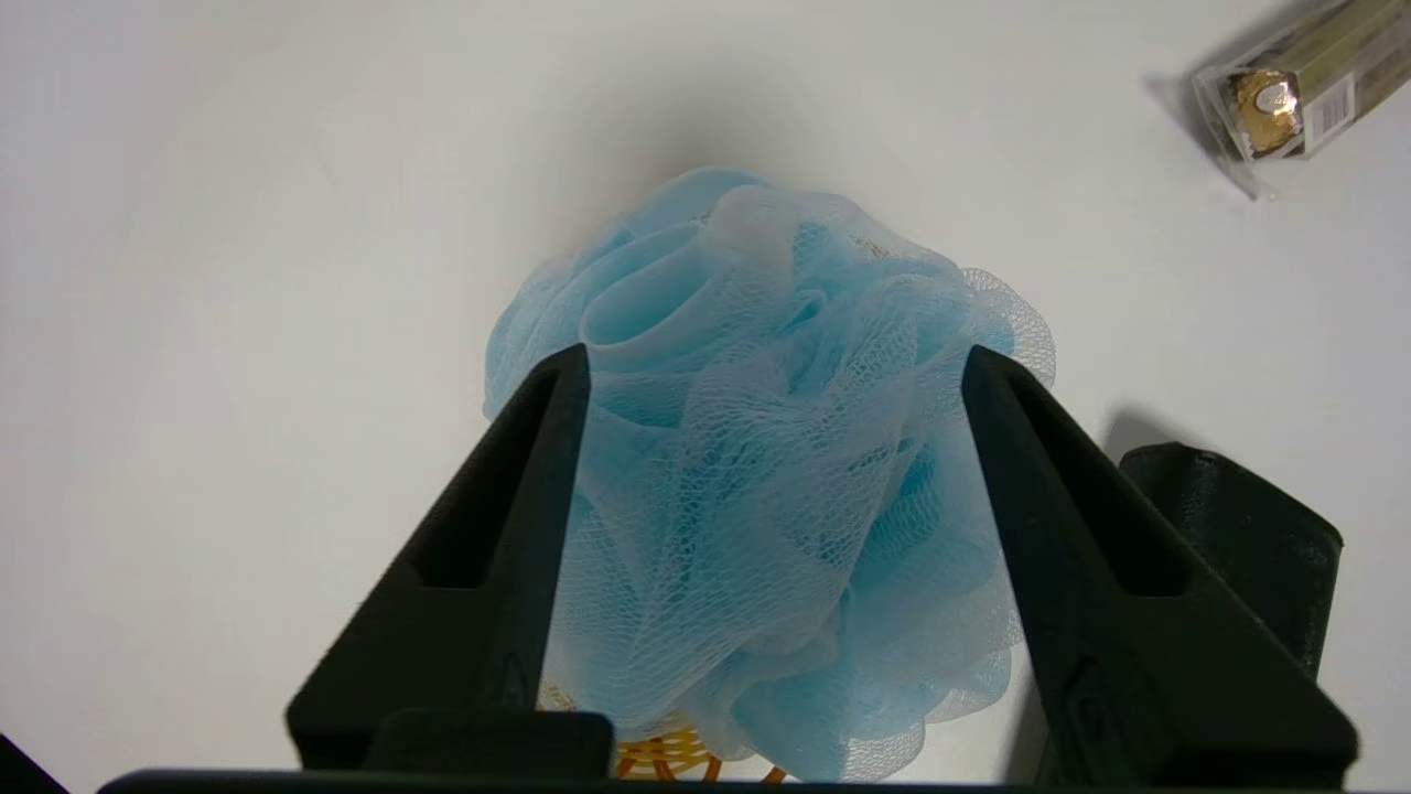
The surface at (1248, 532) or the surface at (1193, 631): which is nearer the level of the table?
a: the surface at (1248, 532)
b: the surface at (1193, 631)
a: the surface at (1248, 532)
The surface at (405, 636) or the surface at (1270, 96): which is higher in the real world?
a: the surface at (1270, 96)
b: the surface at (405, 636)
b: the surface at (405, 636)
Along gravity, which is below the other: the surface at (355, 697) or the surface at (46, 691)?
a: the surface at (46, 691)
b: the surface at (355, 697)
a: the surface at (46, 691)
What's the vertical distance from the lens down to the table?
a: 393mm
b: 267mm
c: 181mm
b: 267mm
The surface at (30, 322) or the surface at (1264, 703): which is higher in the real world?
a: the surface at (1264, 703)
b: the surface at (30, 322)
a: the surface at (1264, 703)
